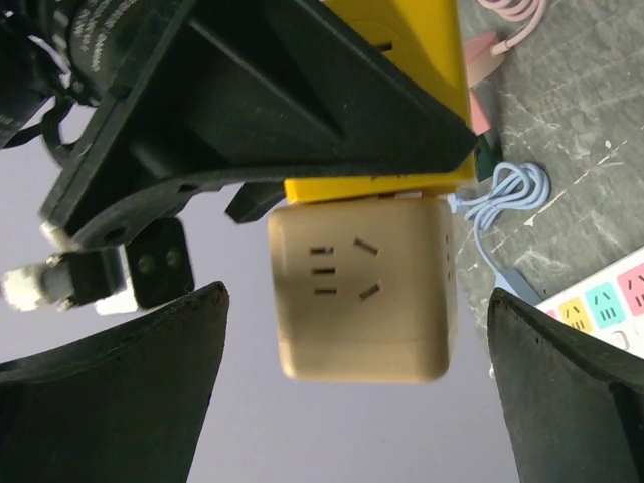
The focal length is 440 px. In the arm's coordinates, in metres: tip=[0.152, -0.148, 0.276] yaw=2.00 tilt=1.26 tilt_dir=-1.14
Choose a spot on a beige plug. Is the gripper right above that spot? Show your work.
Beige plug: at (360, 252)
Going straight down, the gripper lands at: (358, 295)
Offset right in the image ≈ 0.000 m
Offset up in the image ≈ 0.023 m
Image right, in the arm's axes = (cos(yaw), sin(yaw)) = (cos(2.00), sin(2.00)) = (-0.416, 0.909)
Image up, in the arm's axes = (-sin(yaw), cos(yaw)) = (-0.909, -0.416)
Move = offset right · image right + offset up · image up = 0.000 · (-0.416, 0.909) + 0.023 · (-0.909, -0.416) = (-0.021, -0.010) m
Target = tip + move = (0.152, -0.148) + (-0.021, -0.010) = (0.131, -0.158) m
Distance to move = √((-0.021)² + (-0.010)²) = 0.023 m
Lined up (within 0.02 m)? 0.023 ≥ 0.02, so no
